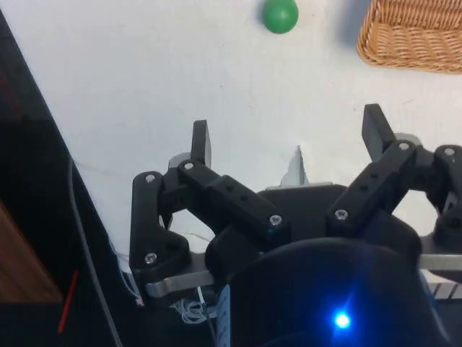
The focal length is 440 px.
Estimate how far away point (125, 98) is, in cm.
64.2
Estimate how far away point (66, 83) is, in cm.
62.5
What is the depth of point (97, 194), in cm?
80.1
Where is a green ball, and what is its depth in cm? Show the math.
Position in the image: (279, 14)
Edge pixels: (260, 16), (298, 16)
Size in pixels = 298 - 260 = 38 px
Physical size ≈ 4.5 cm
Depth = focal length * physical size / size in pixels = 440 * 4.5 / 38 = 52.1 cm
